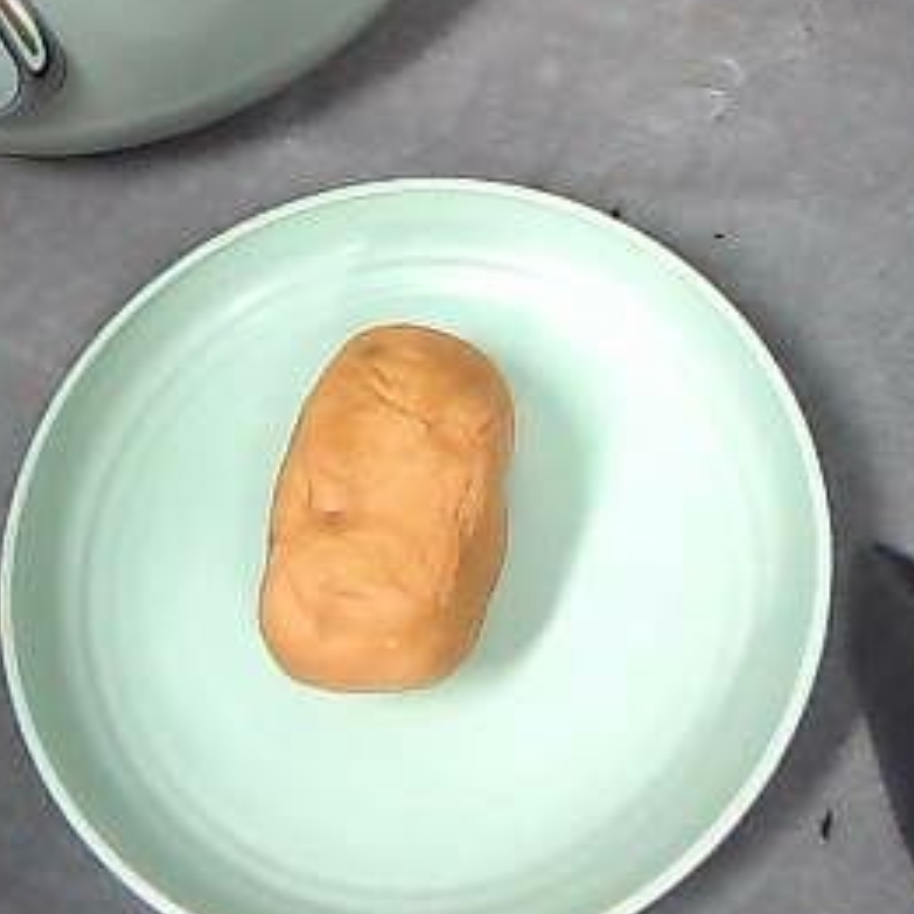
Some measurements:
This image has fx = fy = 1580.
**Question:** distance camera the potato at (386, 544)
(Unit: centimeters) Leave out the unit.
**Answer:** 34.7

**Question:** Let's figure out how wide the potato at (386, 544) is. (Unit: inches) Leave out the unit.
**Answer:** 2.1

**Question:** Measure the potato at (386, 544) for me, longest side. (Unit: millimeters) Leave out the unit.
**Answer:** 85

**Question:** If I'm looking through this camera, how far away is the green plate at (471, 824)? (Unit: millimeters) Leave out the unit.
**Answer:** 357

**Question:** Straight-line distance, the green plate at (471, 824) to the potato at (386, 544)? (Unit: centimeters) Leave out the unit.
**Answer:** 6.8

